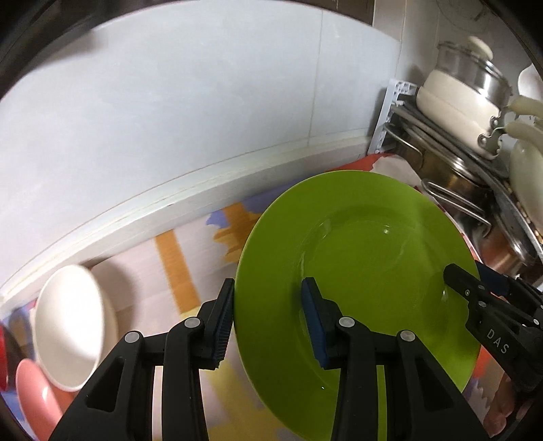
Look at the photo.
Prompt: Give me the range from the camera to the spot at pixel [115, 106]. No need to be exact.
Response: 4 inches from the camera.

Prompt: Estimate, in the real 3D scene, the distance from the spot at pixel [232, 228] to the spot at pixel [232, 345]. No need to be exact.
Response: Straight line: 5 inches.

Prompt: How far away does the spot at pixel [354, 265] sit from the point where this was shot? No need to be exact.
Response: It's about 6 inches away.

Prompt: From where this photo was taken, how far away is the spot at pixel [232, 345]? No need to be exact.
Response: The spot at pixel [232, 345] sits about 6 inches away.

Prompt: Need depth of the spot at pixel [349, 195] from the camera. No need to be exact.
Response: The depth is 6 inches.

